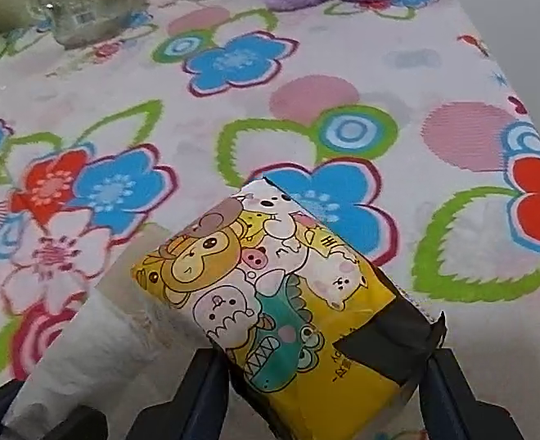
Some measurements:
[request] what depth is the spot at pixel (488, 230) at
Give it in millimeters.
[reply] 203 millimeters.
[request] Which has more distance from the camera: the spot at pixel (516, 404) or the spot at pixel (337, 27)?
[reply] The spot at pixel (337, 27).
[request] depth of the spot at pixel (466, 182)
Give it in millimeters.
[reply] 227 millimeters.
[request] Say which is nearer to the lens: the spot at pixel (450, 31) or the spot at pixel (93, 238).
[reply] The spot at pixel (93, 238).
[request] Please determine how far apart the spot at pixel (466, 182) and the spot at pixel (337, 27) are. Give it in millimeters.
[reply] 199 millimeters.
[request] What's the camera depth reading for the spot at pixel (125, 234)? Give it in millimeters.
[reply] 245 millimeters.
